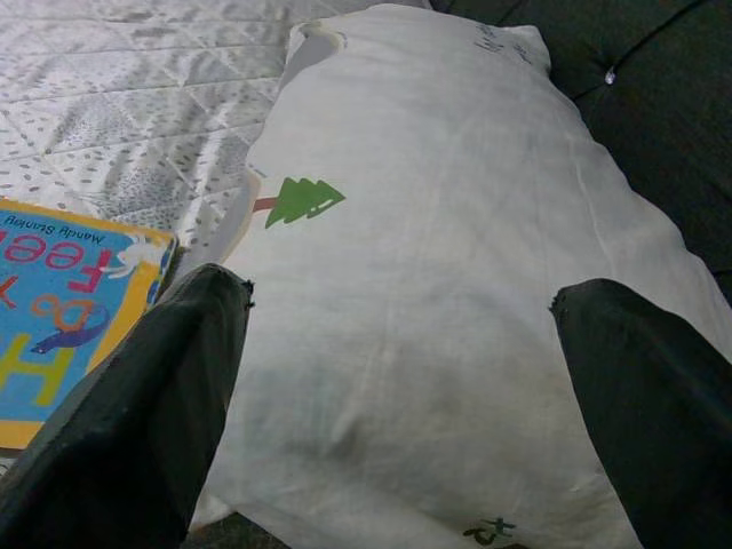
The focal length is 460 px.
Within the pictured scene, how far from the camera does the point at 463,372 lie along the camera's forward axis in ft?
0.723

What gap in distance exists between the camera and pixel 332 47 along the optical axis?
1.406 ft

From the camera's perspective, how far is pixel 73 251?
0.362 meters

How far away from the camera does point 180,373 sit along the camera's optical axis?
0.214ft

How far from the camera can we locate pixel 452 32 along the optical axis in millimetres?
442

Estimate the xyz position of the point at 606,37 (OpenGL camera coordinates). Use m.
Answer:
(0.256, 0.246, -0.491)

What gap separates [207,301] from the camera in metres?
0.078

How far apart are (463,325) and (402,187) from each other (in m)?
0.091

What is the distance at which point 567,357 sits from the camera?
0.325 ft

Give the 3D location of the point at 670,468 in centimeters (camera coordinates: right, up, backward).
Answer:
(4.4, -2.8, -6.7)

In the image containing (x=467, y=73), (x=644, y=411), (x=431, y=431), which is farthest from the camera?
(x=467, y=73)

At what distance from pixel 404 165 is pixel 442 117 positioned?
0.059 meters

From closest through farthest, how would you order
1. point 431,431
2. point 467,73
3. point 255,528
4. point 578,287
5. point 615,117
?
point 578,287, point 431,431, point 255,528, point 467,73, point 615,117

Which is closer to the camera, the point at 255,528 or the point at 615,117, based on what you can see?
the point at 255,528

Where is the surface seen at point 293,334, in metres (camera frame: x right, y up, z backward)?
(-0.035, -0.032, -0.233)

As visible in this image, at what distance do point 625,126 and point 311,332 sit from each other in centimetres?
38.8

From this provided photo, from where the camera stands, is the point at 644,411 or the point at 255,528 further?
the point at 255,528

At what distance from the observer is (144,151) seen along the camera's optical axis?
1.567ft

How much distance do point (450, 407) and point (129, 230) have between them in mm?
309

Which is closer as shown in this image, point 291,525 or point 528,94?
point 291,525

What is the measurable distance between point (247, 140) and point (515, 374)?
17.14 inches

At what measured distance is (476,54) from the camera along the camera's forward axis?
0.403m

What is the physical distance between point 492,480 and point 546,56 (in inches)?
20.22
